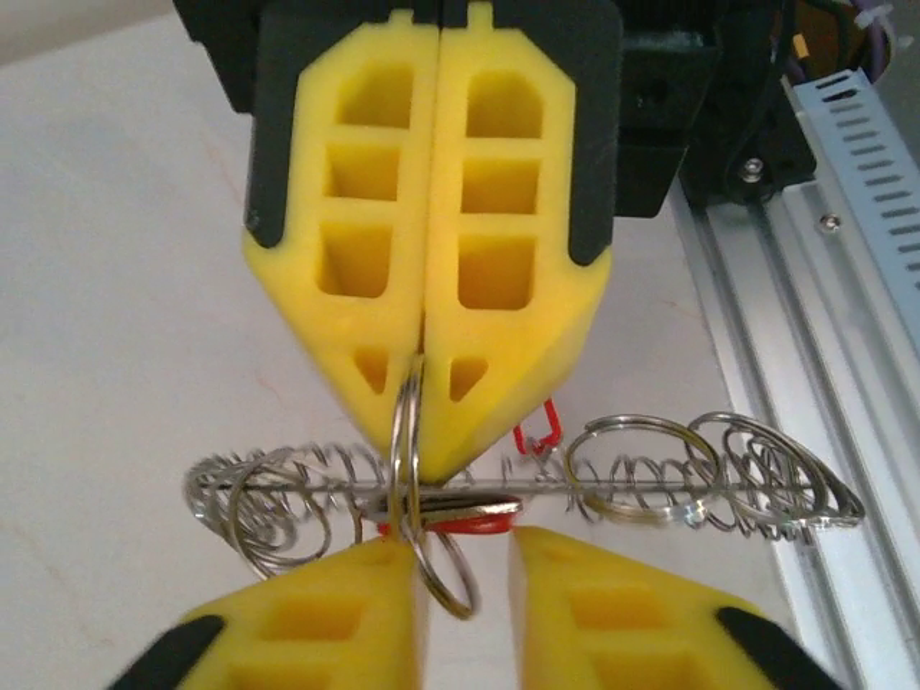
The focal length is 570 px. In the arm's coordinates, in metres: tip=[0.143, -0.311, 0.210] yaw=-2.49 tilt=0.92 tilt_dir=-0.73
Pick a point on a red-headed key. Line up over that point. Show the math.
Red-headed key: at (453, 515)
Going straight down, the gripper lands at: (571, 592)
Error right in the image ~ 0.000 m
Error up in the image ~ 0.005 m
Image right, in the arm's axes = (cos(yaw), sin(yaw)) = (cos(-2.49), sin(-2.49)) = (-0.795, -0.606)
Image up, in the arm's axes = (-sin(yaw), cos(yaw)) = (0.606, -0.795)
Move = error right * image right + error up * image up = 0.000 * (-0.795, -0.606) + 0.005 * (0.606, -0.795) = (0.003, -0.004) m
Target = tip + move = (0.143, -0.311) + (0.003, -0.004) = (0.146, -0.315) m
Length of the move = sqrt(0.003**2 + (-0.004)**2) = 0.005 m
Lined up already (within 0.02 m)? 0.005 < 0.02, so yes
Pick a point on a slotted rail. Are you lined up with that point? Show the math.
Slotted rail: at (880, 190)
Going straight down, the gripper lands at: (571, 592)
Error right in the image ~ 0.185 m
Error up in the image ~ 0.197 m
Image right, in the arm's axes = (cos(yaw), sin(yaw)) = (cos(-2.49), sin(-2.49)) = (-0.795, -0.606)
Image up, in the arm's axes = (-sin(yaw), cos(yaw)) = (0.606, -0.795)
Move = error right * image right + error up * image up = 0.185 * (-0.795, -0.606) + 0.197 * (0.606, -0.795) = (-0.028, -0.269) m
Target = tip + move = (0.143, -0.311) + (-0.028, -0.269) = (0.115, -0.580) m
Length of the move = sqrt((-0.028)**2 + (-0.269)**2) = 0.270 m
Lined up (within 0.02 m)? 0.270 >= 0.02, so no
